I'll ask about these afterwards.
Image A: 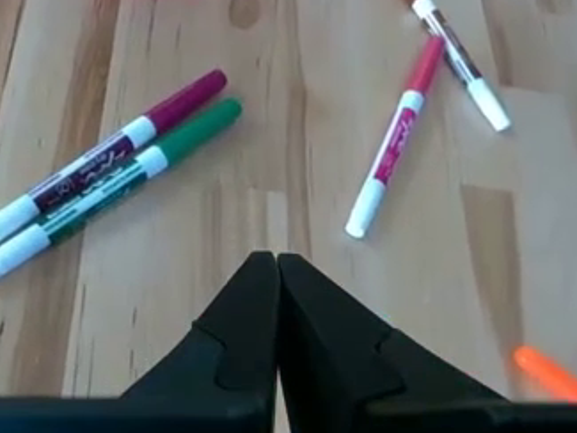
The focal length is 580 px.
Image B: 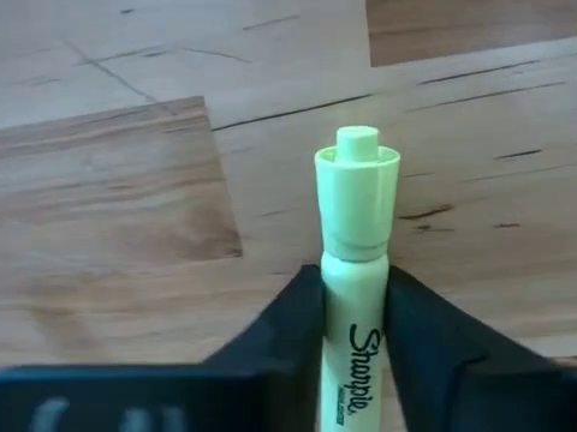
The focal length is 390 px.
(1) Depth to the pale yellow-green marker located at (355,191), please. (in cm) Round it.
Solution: 7
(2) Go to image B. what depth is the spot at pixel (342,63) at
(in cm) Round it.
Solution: 7
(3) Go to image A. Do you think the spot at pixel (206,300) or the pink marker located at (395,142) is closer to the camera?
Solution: spot at pixel (206,300)
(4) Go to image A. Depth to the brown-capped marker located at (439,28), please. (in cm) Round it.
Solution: 34
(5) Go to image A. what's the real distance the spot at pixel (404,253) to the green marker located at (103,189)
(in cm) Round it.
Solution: 14
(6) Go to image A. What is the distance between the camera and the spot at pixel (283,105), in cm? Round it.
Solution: 29
